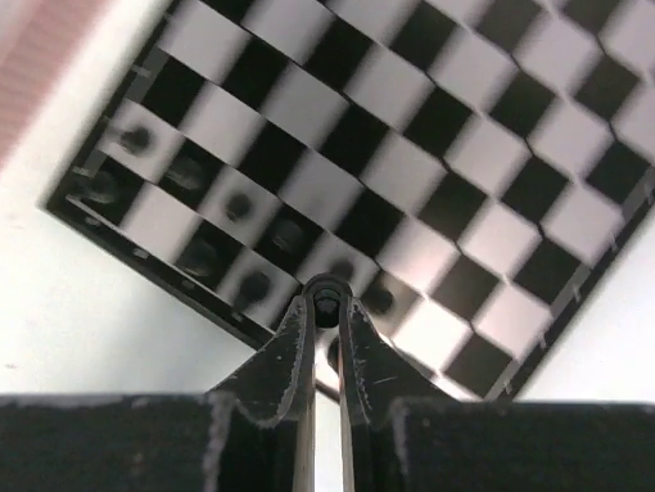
Along the camera's viewing axis, pixel (429, 188) is 26 cm out.
The camera sees pixel (158, 195) at a depth of 27 cm.
In this image, the depth of pixel (221, 350) is roughly 29 cm.
